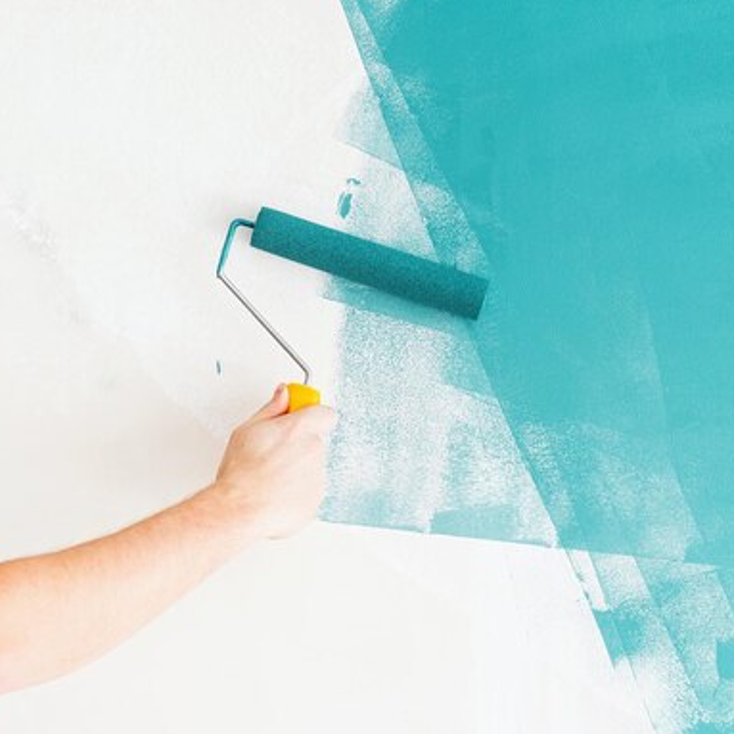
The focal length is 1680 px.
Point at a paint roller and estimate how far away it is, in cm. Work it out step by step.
Position in the image: (351, 269)
Opposite edges: (219, 257), (483, 294)
Size in pixels = sqrt((483 - 219)**2 + (294 - 257)**2) = 267 px
Physical size ~ 26.5 cm
Depth = focal length * physical size / size in pixels = 1680 * 26.5 / 267 = 166.7 cm
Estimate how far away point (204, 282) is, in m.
1.684
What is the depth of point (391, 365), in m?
1.703
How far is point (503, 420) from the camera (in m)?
1.703
